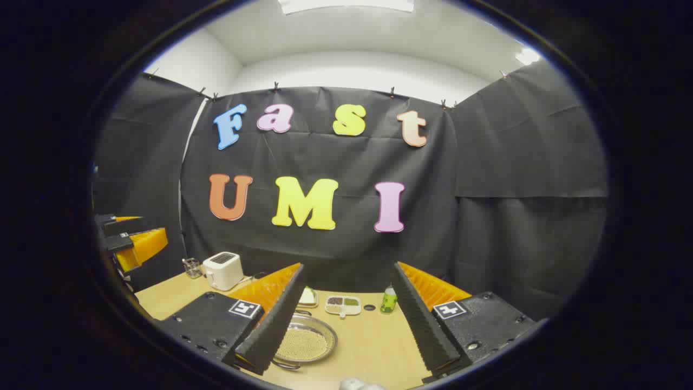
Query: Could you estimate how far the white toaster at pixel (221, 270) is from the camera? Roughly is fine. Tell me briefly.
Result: 57 cm.
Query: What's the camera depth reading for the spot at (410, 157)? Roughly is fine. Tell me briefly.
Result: Maybe 96 cm.
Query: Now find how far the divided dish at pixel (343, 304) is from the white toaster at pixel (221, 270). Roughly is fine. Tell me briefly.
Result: Just about 58 cm.
